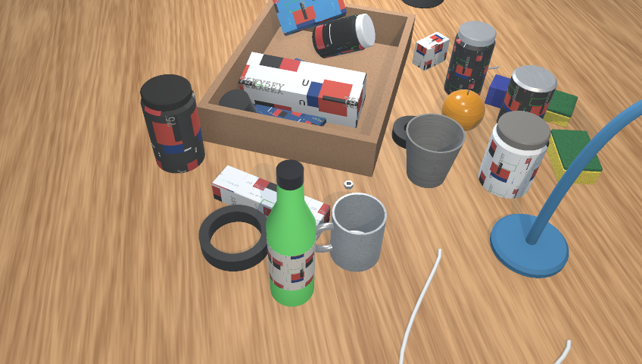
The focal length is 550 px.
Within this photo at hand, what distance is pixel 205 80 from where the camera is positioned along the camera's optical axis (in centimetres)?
106.7

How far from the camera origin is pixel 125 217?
0.831 m

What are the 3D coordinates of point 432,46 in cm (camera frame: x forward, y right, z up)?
(107.8, 21.9, 26.5)

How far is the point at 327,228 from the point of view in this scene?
73.6 centimetres

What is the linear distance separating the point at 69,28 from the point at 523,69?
928 millimetres

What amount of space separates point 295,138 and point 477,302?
1.219 feet

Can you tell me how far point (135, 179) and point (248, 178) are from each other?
193 mm

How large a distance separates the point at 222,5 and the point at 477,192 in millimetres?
740

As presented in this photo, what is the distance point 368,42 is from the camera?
1.052 meters

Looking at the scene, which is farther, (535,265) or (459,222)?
(459,222)

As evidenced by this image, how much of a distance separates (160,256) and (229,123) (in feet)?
0.813

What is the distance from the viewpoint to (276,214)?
2.047 feet

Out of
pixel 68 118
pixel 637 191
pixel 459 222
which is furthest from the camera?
pixel 68 118

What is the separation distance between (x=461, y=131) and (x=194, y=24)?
2.174 ft

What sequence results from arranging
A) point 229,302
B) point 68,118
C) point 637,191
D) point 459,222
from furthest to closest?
1. point 68,118
2. point 637,191
3. point 459,222
4. point 229,302

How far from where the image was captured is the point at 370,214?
78.3cm

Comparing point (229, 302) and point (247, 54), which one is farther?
point (247, 54)

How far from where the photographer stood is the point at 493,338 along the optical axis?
711 mm

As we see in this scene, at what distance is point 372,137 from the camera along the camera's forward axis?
857mm

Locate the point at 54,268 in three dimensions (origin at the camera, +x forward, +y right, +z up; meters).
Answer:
(0.765, -0.371, -0.121)

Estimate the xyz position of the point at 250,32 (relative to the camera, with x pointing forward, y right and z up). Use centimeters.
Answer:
(105.2, -13.4, 28.6)

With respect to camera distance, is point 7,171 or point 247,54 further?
point 247,54

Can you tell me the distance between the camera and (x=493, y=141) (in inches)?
32.60
